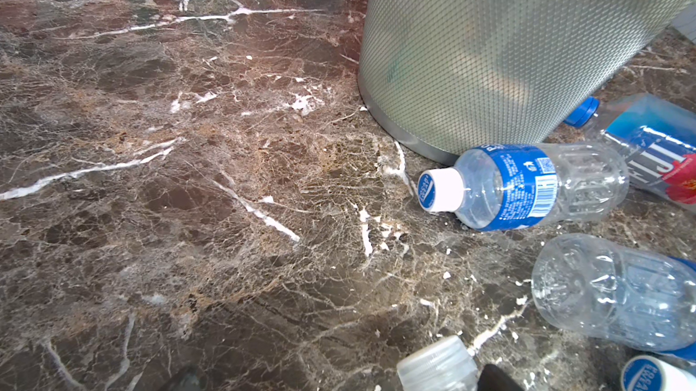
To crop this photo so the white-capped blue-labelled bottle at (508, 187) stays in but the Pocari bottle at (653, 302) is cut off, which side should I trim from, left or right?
right
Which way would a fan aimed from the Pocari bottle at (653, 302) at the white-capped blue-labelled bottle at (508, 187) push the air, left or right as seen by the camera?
left
